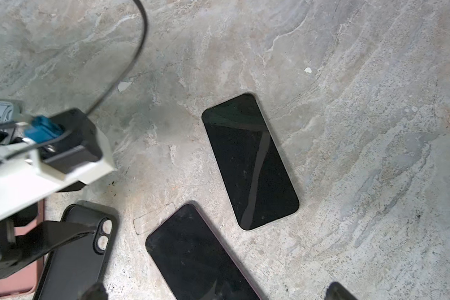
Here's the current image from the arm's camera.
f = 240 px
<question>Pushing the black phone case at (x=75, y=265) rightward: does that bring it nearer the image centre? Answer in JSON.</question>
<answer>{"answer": "yes"}</answer>
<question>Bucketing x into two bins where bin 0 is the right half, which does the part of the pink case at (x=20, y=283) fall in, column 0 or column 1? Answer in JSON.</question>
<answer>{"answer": "column 1"}</answer>
